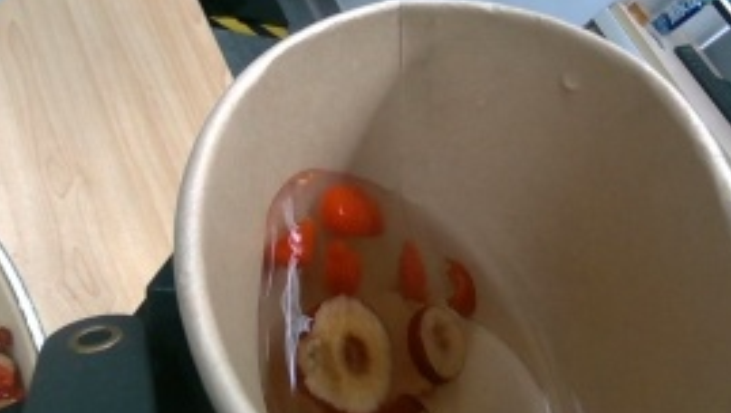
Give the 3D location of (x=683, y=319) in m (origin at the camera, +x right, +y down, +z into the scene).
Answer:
(0.044, 0.016, 0.081)

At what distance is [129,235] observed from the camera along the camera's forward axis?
1.369 feet

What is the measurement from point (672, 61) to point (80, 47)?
1289 mm

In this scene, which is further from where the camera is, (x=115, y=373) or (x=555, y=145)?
(x=555, y=145)

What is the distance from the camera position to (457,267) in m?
0.13

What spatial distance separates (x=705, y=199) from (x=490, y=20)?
0.04 metres

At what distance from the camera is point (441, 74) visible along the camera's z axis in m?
0.11

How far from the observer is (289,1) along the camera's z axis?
184.3 centimetres

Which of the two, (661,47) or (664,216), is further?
(661,47)

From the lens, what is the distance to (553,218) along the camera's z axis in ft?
0.37

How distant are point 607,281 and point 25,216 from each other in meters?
0.38

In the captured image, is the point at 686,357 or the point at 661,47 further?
the point at 661,47

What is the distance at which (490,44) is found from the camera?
0.10m

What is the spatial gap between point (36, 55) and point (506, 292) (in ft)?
1.46

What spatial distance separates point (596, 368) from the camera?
0.10m

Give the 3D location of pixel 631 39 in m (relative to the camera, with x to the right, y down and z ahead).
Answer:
(0.592, -0.372, 1.275)

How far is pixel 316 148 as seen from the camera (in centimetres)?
10.8
